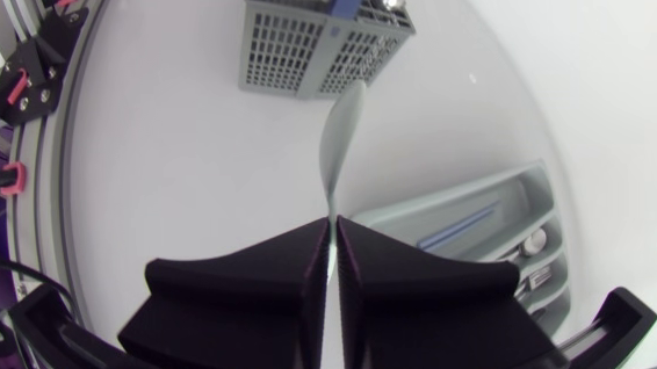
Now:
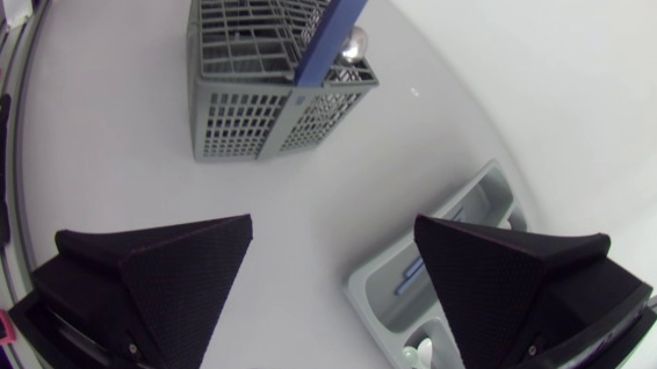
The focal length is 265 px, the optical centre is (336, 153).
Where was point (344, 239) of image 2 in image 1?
[365, 189]
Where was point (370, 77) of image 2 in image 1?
[409, 26]
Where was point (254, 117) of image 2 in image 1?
[294, 46]
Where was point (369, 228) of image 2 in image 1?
[394, 186]
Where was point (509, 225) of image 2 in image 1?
[542, 234]
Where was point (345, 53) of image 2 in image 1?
[385, 1]
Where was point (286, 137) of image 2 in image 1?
[325, 76]
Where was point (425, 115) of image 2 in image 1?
[477, 101]
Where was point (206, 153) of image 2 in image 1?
[249, 80]
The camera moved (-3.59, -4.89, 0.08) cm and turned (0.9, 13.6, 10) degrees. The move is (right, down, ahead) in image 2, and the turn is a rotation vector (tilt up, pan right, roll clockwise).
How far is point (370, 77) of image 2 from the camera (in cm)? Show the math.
Match in image 1: (409, 26)
Lens distortion: too large to triangulate
Depth ≈ 21.8 cm
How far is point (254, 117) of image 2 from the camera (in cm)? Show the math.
Match in image 1: (294, 46)
Lens distortion: too large to triangulate
Depth ≈ 19.2 cm
